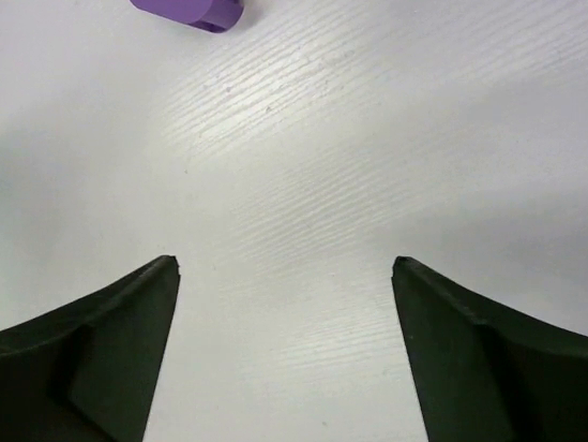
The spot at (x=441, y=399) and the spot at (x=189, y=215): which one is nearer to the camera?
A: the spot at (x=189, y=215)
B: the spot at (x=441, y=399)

B: the spot at (x=441, y=399)

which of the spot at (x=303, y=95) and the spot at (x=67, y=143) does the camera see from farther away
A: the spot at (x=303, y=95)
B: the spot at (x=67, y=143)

B: the spot at (x=67, y=143)

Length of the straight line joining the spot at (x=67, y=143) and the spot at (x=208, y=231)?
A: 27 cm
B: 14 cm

B: 14 cm

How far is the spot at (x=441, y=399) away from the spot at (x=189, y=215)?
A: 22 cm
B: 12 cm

A: 22 cm

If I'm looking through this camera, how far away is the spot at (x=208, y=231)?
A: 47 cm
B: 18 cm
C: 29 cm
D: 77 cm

C: 29 cm

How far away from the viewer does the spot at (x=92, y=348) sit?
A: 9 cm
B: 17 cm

A: 9 cm

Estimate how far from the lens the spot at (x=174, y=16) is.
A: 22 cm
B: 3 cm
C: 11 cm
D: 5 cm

A: 22 cm

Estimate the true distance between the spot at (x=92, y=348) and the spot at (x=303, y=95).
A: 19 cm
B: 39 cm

A: 19 cm

